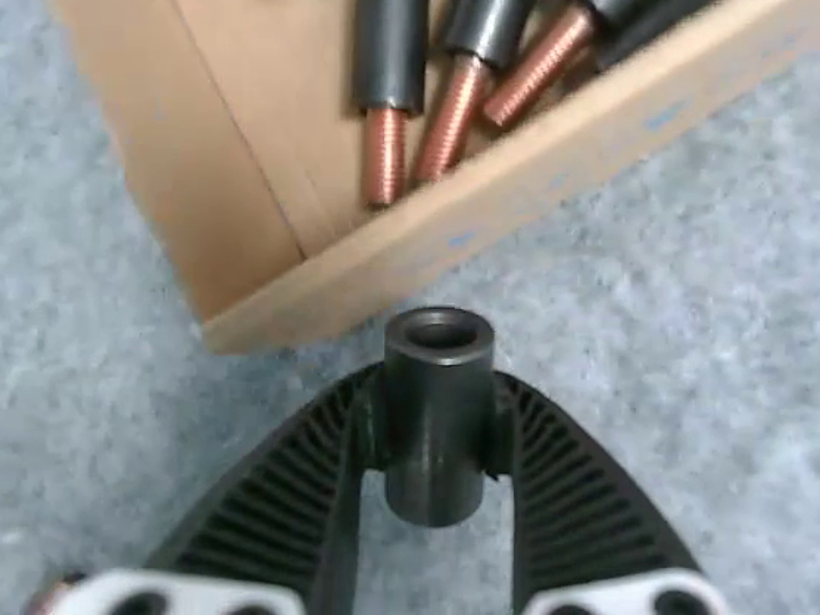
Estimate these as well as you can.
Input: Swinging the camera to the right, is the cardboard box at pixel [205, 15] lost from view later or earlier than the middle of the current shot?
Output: earlier
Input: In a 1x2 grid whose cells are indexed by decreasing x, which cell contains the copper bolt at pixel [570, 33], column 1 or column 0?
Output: column 0
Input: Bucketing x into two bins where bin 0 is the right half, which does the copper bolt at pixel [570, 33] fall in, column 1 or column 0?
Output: column 0
